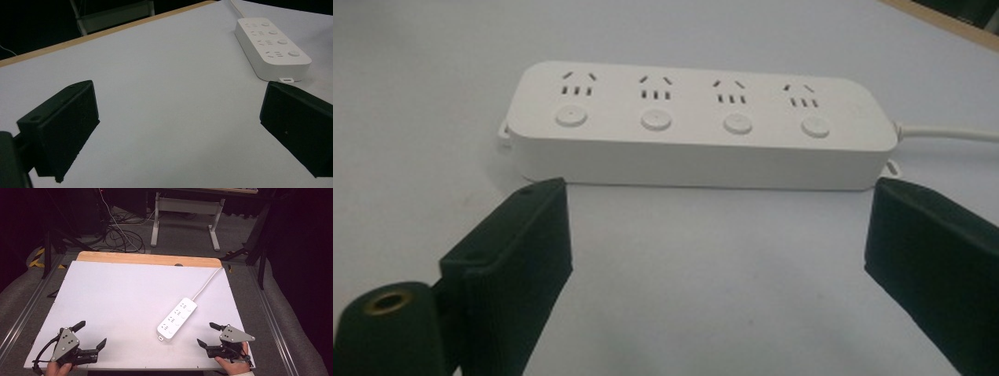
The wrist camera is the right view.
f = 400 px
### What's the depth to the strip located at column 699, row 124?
~201 mm.

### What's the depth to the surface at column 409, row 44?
~280 mm.

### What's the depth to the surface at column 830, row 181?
~213 mm.

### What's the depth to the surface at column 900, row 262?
~86 mm.

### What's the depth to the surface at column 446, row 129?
~227 mm.

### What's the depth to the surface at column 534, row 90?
~207 mm.

